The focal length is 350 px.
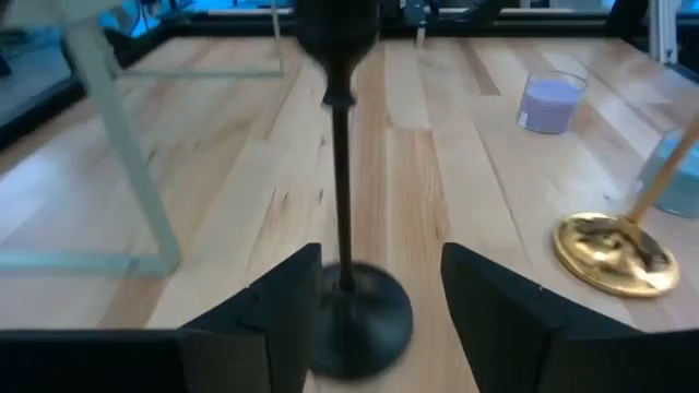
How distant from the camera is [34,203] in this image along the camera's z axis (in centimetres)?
27.4

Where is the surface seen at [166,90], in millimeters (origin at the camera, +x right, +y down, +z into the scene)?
(-230, -137, 436)

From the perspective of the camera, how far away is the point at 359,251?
0.756 feet

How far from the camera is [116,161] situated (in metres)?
0.318

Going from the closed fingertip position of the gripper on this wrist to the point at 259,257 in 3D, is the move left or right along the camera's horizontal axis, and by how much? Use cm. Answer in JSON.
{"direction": "left", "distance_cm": 7.0}

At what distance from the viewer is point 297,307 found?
7.7 cm

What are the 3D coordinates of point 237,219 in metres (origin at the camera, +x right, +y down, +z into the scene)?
(-0.083, 0.014, 0.256)

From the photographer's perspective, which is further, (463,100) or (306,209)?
(463,100)

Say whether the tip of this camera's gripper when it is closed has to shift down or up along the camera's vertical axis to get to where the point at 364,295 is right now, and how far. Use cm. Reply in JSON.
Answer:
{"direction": "down", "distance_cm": 3.0}

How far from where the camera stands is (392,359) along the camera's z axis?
0.171 m

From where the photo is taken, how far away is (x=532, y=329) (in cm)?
6.2

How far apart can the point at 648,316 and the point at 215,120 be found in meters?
0.383

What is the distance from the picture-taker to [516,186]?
0.279 meters

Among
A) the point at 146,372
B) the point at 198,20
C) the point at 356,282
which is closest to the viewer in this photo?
the point at 146,372

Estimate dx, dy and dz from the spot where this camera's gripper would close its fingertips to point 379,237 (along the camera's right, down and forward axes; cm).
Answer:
(0.9, 0.6, 13.0)

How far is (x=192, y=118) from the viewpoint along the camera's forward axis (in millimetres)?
376

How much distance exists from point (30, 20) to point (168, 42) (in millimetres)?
531

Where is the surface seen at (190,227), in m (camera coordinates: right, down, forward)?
(-0.115, 0.019, 0.251)

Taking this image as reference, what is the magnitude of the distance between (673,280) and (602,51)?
1.440 ft

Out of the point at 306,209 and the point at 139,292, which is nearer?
the point at 139,292

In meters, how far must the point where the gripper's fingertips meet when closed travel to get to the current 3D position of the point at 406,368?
0.091

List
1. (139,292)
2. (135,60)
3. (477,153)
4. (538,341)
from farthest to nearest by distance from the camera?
(135,60), (477,153), (139,292), (538,341)

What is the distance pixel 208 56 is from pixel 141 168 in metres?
0.415

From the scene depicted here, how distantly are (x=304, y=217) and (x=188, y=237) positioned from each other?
0.080m

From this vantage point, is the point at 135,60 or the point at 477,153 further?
the point at 135,60

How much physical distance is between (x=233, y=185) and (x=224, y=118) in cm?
12.2

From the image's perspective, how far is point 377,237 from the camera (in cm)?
24.0
